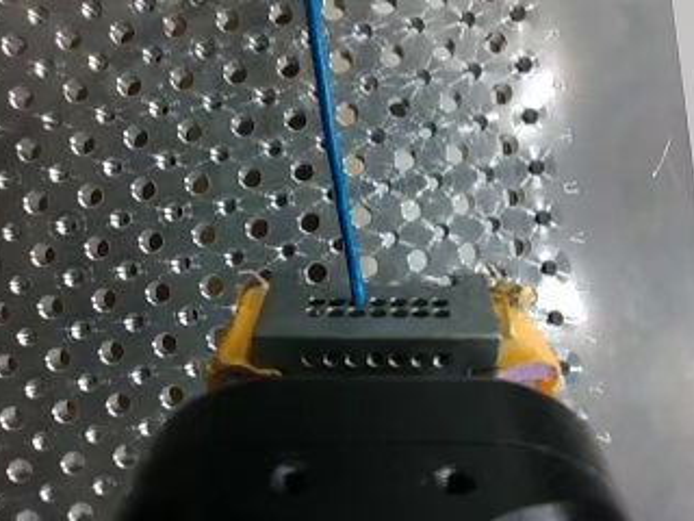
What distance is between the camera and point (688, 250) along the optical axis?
26.5cm

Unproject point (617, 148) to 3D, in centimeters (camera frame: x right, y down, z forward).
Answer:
(11.1, -4.6, 26.5)

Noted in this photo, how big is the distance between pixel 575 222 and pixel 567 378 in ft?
0.211

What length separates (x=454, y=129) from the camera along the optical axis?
0.264 meters

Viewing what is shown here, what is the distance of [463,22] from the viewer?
0.868 ft

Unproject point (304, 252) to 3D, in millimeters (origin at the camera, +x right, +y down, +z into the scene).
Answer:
(-17, -3, 264)

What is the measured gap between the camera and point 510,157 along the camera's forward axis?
0.868 ft

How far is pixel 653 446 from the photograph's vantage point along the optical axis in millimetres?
262

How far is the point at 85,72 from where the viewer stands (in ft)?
0.879

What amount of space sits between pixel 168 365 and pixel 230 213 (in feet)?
0.215

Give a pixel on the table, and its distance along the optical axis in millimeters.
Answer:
(612,270), 264 millimeters

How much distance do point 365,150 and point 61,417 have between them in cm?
16.1

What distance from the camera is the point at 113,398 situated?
0.867 feet

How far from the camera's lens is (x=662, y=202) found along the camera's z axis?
10.44 inches

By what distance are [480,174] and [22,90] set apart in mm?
186
